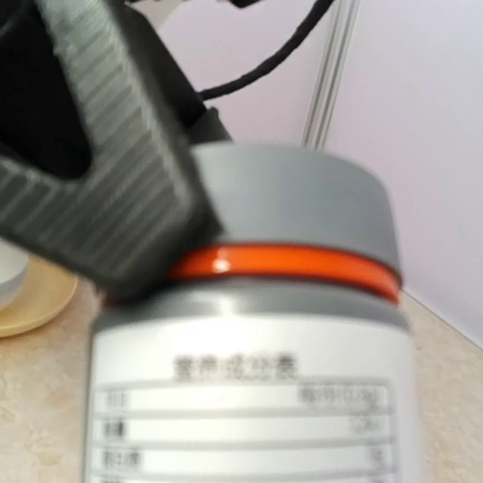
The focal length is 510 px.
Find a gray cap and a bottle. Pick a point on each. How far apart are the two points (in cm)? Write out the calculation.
Gray cap: at (273, 193), depth ~ 6.3 cm
Bottle: at (264, 367), depth ~ 5.3 cm
Gap across the image ~ 1.9 cm
Depth gap = 6.3 - 5.3 = 1.0 cm
Straight-line distance = sqrt(gap across the image**2 + depth gap**2) = sqrt(1.9**2 + 1.0**2) = 2.1 cm
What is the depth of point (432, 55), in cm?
73.8
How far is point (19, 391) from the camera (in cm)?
44.4
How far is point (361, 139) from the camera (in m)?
0.878
